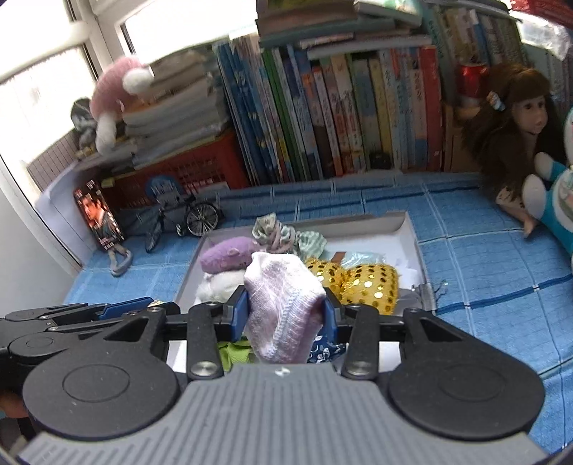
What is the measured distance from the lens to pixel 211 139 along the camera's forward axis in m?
0.40

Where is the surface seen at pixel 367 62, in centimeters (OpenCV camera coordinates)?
(13.6, -27.1, 35.9)

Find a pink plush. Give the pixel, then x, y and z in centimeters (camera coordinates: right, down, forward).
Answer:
[118, 93], at (-30.8, -25.3, 38.3)

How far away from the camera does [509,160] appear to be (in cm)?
28.0

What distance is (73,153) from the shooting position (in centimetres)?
47.4

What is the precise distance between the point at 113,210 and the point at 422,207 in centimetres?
62.4

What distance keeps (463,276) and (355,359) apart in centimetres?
28.3

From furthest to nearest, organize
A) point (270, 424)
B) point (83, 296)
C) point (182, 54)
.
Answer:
point (83, 296), point (182, 54), point (270, 424)

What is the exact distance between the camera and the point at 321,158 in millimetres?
482

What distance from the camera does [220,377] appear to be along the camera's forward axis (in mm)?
56

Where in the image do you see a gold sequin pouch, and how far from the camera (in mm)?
(369, 286), 232 mm

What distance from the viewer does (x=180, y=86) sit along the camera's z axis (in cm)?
38.1

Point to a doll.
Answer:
(519, 118)

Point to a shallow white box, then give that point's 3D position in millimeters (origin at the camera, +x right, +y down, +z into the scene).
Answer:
(409,230), at (159, 2, 313)

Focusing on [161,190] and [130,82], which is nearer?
[130,82]

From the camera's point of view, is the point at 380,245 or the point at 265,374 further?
the point at 380,245

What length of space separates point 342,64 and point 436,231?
0.957ft

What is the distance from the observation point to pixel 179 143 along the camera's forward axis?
1.364ft

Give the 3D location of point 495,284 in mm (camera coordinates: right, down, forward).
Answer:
(254, 67, 242)

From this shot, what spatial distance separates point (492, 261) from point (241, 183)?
0.43 metres

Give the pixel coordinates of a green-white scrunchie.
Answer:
(283, 233)

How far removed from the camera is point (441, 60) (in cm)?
31.5

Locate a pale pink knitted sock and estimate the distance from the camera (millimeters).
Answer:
(283, 304), 120 millimeters
